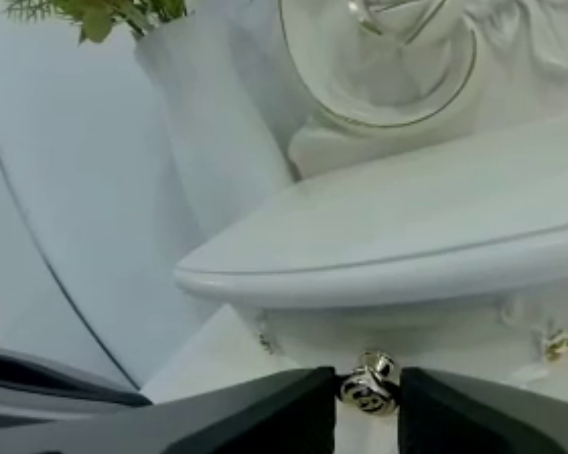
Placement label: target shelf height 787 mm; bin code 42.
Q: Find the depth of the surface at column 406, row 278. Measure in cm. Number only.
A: 7
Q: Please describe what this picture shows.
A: A gripper's two dark fingers are closed around a shiny, patterned metal knob beneath the edge of a glossy white tabletop, with a white vase of greenery and a white ornament with thin gold-toned lines behind it.
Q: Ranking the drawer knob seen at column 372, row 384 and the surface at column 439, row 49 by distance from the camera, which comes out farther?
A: surface at column 439, row 49
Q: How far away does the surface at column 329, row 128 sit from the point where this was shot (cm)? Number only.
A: 20
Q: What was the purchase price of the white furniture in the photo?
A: The photo cannot show that.
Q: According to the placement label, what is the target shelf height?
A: 787 mm
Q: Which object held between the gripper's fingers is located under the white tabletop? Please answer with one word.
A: Knob
